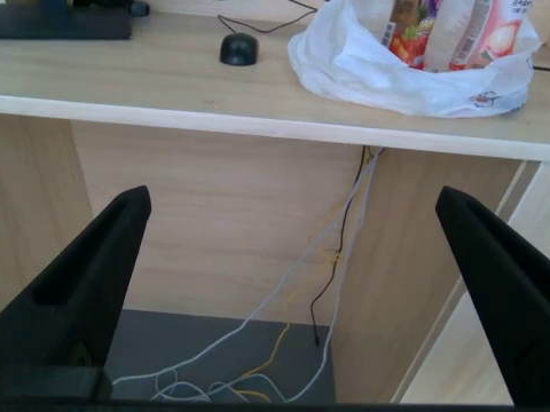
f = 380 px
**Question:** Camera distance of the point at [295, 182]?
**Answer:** Depth: 0.925 metres.

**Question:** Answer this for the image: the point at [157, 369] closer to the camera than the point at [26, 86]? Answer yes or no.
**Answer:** No.

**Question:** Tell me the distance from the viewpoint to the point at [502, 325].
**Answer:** Close to 0.097 metres.

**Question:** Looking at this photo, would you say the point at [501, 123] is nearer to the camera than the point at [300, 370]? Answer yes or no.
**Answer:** Yes.

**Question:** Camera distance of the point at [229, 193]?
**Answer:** About 0.955 metres from the camera.

